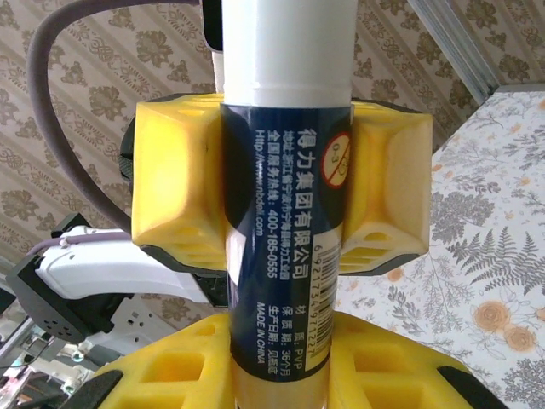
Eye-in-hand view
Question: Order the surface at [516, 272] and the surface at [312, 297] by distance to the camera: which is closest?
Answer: The surface at [312, 297] is in front.

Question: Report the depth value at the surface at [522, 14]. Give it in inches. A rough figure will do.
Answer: Depth: 23 inches.

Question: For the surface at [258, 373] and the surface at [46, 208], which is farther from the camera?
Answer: The surface at [46, 208] is farther.

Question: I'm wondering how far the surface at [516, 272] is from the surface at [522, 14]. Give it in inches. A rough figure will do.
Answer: Best guess: 18 inches.

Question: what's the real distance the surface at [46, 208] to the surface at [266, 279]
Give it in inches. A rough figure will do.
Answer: Approximately 31 inches.

